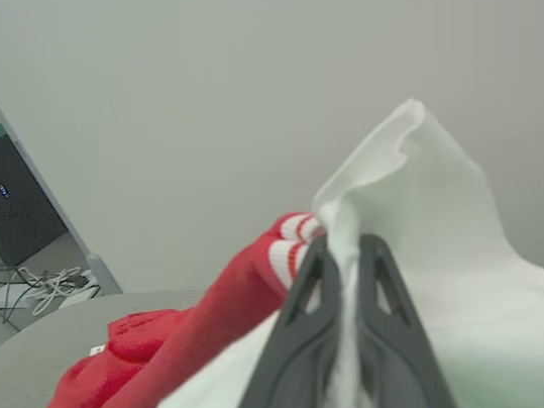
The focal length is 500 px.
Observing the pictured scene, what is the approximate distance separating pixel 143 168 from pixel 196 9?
0.306 m

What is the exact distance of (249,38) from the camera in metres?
0.640

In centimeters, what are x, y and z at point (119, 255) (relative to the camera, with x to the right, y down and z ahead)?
(-30.5, 10.4, 105.8)

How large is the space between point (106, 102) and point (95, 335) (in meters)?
0.459

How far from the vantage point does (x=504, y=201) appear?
553mm

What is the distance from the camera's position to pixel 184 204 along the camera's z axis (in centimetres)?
86.6

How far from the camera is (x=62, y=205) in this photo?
1.063 meters

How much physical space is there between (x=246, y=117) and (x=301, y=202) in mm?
140

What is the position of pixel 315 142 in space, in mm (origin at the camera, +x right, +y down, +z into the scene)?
(58, -81, 660)

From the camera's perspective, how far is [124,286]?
1116mm

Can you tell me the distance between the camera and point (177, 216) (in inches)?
35.14

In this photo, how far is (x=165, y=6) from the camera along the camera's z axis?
68.6 cm

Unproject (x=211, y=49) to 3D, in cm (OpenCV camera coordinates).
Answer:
(-7.8, -20.3, 68.1)

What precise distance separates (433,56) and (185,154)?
424 mm

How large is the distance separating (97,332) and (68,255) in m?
1.476

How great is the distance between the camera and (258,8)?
2.009ft

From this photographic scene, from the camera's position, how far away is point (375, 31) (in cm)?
54.5

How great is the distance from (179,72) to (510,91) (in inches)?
17.68
